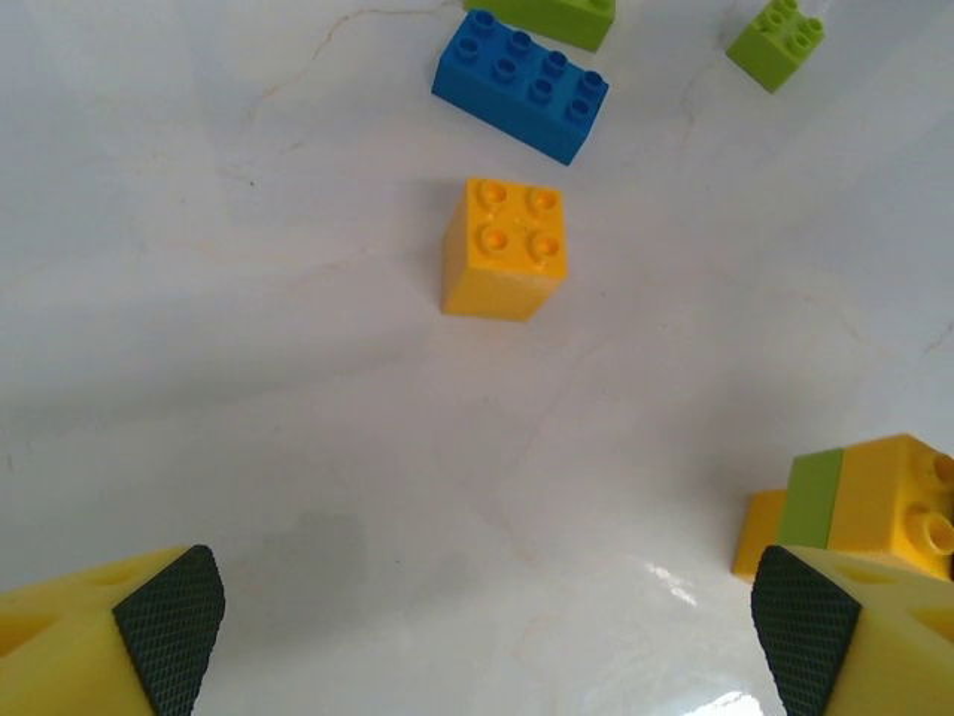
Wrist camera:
Q1. Would you say the blue brick at (517, 85) is to the left of my fingertips?
A1. Nope

Q2. As the frame is displayed, does the blue brick at (517, 85) sit down or up from the lime green lego brick at (813, 476)?
A2. Up

Q3. Moving the blue brick at (517, 85) horizontally to reach the lime green lego brick at (813, 476): right or left?
A3. Right

